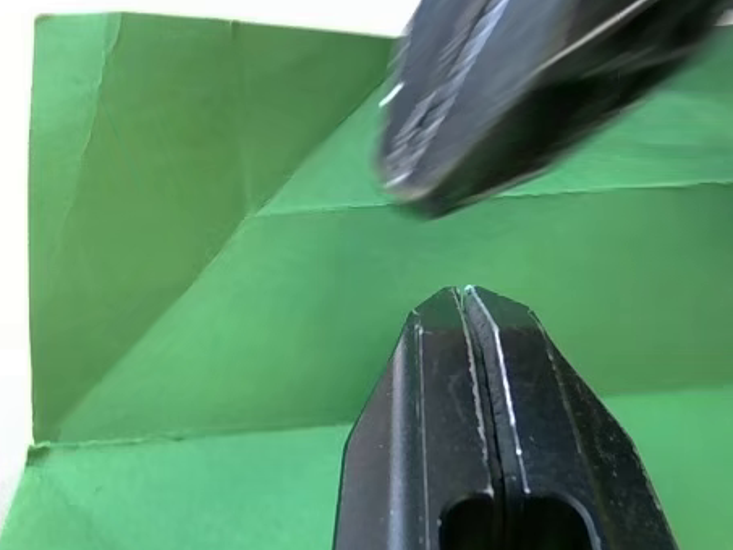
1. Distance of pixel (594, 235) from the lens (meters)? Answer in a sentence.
I'd estimate 0.106 meters.
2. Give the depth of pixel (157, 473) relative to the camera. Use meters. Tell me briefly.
Maybe 0.091 meters.
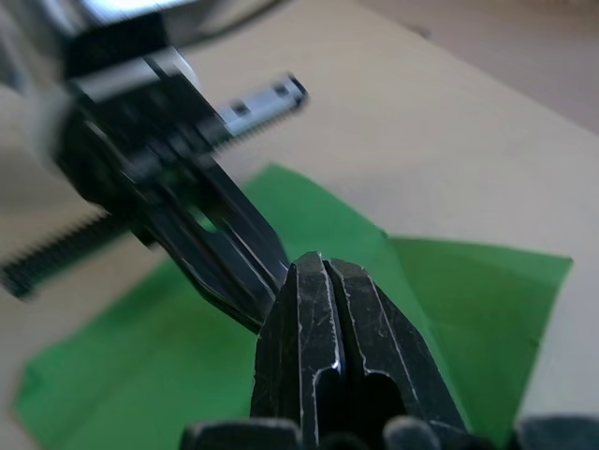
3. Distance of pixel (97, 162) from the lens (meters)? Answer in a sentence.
I'd estimate 0.128 meters.
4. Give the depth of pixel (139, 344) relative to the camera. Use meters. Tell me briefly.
Maybe 0.145 meters.
